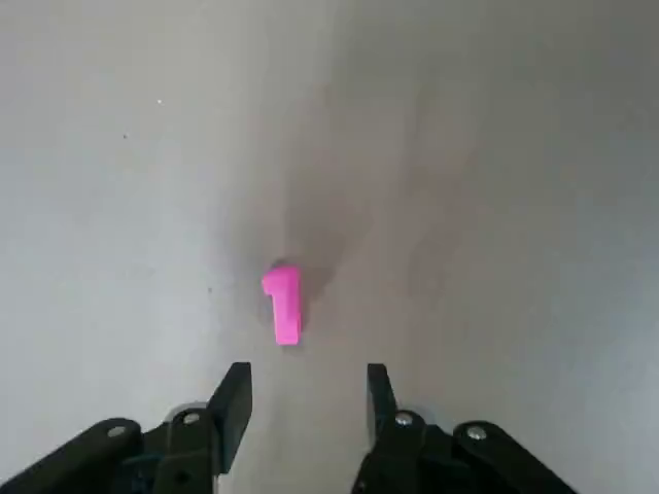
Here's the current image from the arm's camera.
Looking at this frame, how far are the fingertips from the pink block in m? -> 0.054
